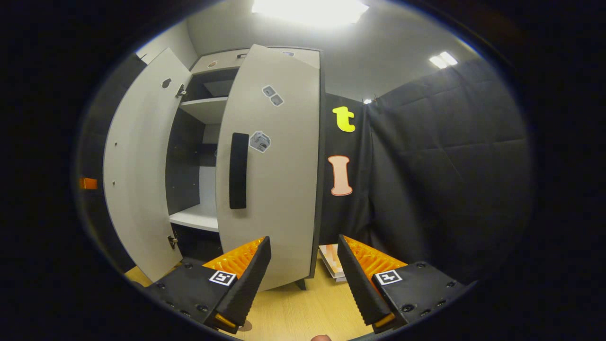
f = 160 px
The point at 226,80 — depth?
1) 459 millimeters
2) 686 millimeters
1
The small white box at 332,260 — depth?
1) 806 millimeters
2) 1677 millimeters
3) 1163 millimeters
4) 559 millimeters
4
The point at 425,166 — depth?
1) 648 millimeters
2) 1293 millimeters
1
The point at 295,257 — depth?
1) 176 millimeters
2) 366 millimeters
2
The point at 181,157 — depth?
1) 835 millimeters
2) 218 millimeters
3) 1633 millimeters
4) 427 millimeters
4
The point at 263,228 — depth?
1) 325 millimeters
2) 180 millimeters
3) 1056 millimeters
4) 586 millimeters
1
